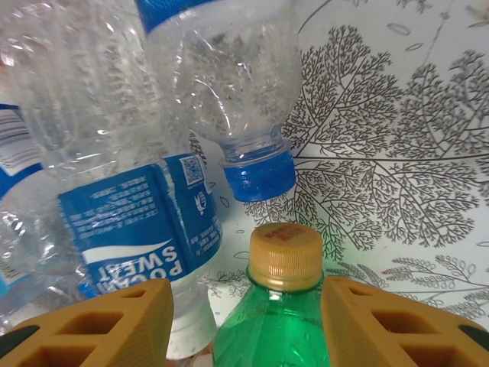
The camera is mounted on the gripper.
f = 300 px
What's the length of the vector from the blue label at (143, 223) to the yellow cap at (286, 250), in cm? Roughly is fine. 5 centimetres
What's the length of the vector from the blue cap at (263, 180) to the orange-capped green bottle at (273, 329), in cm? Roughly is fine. 6 centimetres
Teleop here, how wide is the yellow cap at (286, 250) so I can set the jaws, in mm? 28 millimetres
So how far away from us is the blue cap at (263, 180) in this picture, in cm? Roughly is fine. 12 centimetres
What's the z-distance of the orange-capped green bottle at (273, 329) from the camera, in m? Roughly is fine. 0.11 metres
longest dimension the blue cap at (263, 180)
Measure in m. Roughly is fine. 0.03 metres
